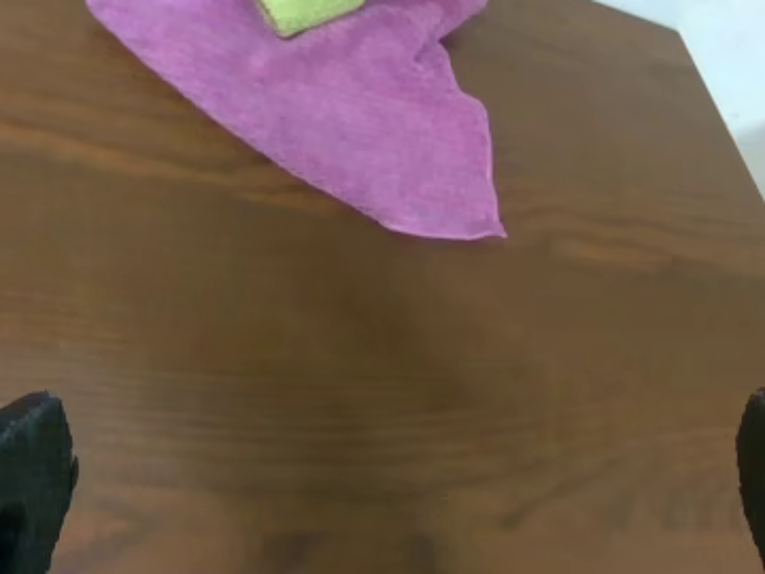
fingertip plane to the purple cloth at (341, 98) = 38.6 cm
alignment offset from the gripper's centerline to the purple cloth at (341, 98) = Left 3.9 cm, down 6.9 cm
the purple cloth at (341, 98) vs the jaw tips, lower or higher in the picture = Higher
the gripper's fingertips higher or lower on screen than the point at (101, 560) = Higher
